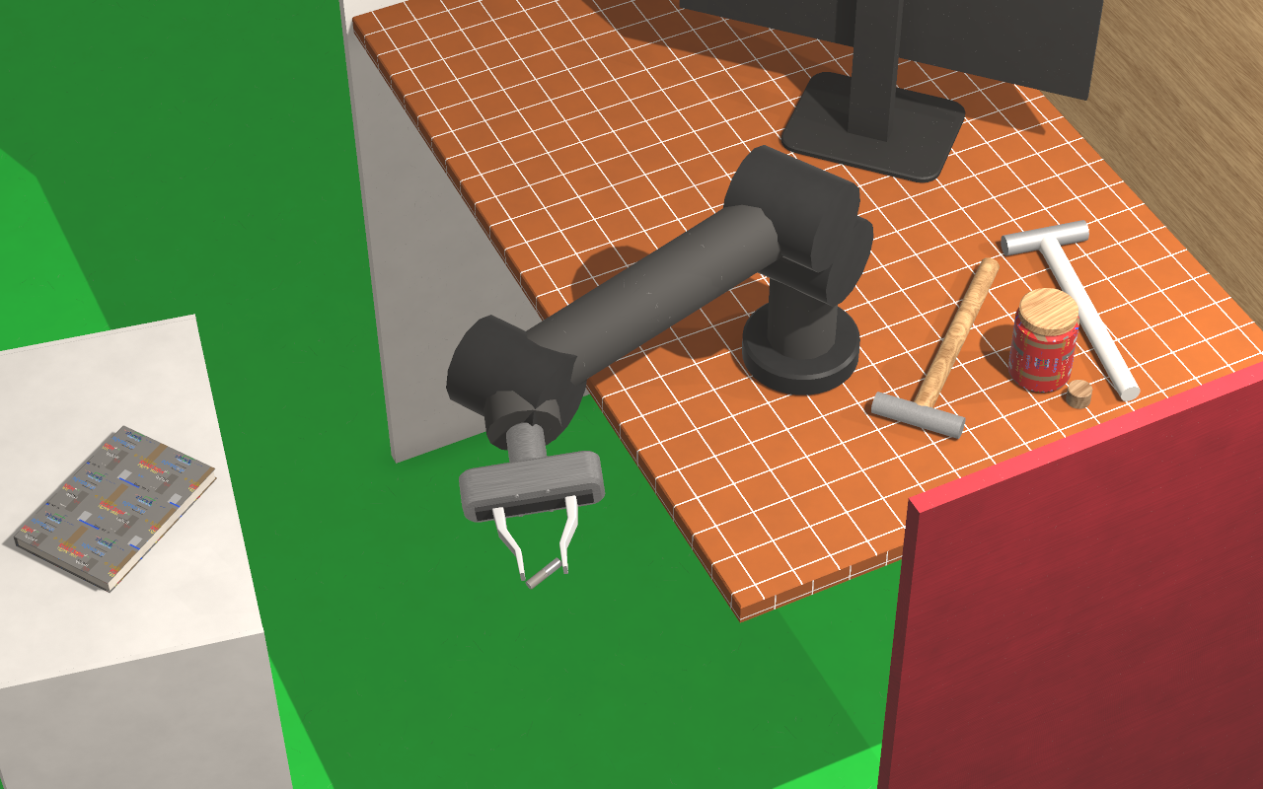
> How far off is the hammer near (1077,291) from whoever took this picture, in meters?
about 3.18 metres
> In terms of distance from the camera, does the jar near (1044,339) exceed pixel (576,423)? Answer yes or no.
no
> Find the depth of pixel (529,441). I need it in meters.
about 2.82 metres
